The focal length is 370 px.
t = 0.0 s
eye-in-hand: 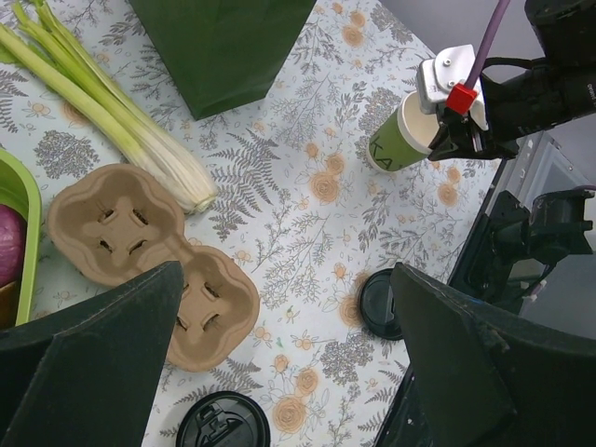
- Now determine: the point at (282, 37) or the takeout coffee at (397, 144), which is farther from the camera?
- The takeout coffee at (397, 144) is farther.
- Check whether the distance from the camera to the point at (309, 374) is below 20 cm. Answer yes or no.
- no
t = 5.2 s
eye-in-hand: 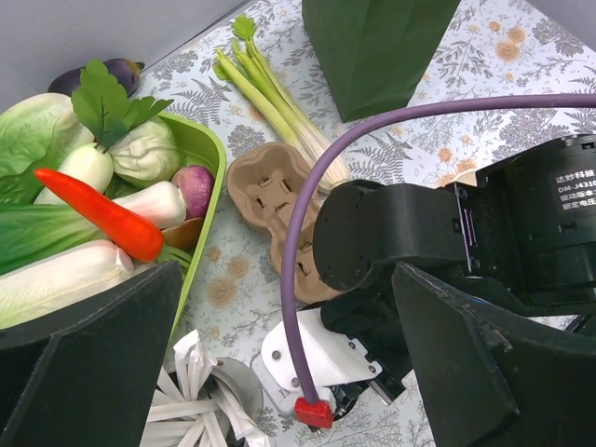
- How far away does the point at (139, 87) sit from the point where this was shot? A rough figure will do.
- 59 cm, roughly.
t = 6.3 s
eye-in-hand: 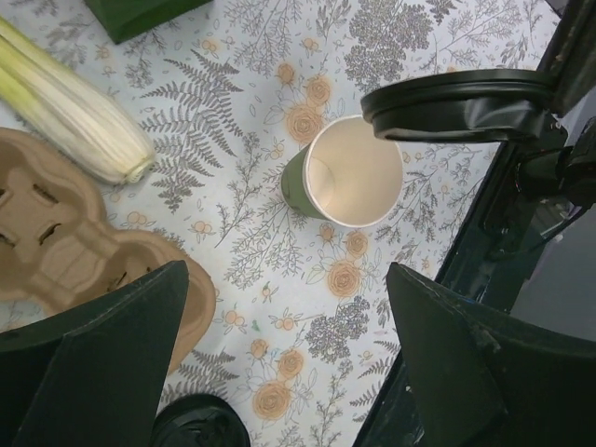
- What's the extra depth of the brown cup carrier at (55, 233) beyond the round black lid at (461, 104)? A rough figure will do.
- Around 13 cm, I think.
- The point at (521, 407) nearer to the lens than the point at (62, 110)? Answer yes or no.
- yes
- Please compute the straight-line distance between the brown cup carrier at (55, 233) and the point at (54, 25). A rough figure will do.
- About 18 cm apart.
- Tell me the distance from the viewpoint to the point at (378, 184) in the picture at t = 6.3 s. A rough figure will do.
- Roughly 32 cm from the viewpoint.
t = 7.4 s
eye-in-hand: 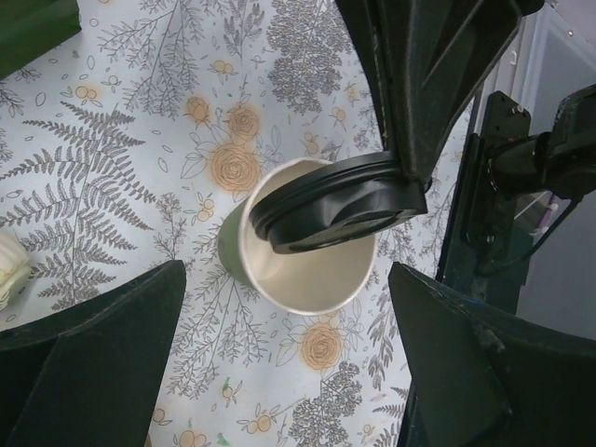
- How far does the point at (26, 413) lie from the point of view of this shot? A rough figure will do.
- About 6 cm.
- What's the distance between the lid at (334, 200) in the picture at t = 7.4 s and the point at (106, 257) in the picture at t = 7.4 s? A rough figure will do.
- My estimate is 19 cm.
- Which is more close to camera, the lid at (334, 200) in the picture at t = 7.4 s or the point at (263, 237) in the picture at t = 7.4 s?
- The nearer one is the lid at (334, 200) in the picture at t = 7.4 s.
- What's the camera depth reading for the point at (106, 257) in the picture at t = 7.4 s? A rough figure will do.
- Maybe 26 cm.
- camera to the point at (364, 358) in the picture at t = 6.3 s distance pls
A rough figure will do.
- 41 cm from the camera.
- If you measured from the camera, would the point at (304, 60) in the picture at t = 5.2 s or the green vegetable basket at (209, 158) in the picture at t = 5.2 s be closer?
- The green vegetable basket at (209, 158) in the picture at t = 5.2 s, by the look of it.
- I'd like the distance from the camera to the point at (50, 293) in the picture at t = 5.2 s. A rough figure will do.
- Somewhere near 35 cm.
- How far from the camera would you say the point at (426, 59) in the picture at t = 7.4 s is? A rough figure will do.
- Approximately 14 cm.
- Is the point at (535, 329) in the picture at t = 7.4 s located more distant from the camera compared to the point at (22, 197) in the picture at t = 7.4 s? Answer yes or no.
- no
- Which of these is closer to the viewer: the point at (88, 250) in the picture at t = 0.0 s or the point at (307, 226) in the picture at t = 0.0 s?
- The point at (88, 250) in the picture at t = 0.0 s, it seems.
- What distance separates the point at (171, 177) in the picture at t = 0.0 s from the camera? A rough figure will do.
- Around 40 cm.
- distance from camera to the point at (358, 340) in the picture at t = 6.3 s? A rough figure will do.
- It's about 41 cm away.
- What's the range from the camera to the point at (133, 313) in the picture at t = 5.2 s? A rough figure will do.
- It's roughly 11 cm from the lens.
